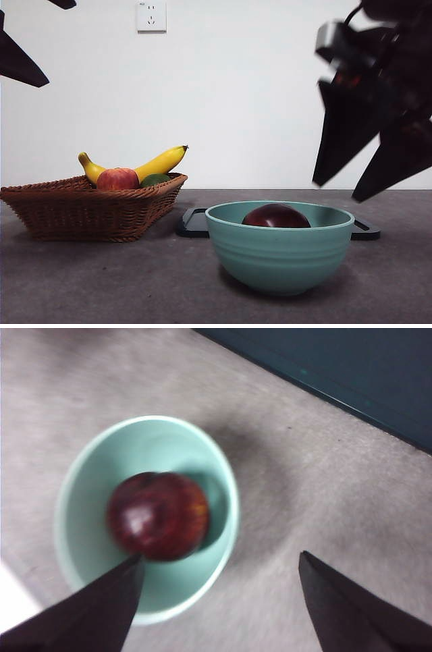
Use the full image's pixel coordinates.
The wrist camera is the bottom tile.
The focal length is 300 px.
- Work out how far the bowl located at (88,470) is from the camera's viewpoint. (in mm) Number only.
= 194
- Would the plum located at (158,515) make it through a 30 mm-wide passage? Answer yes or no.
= No
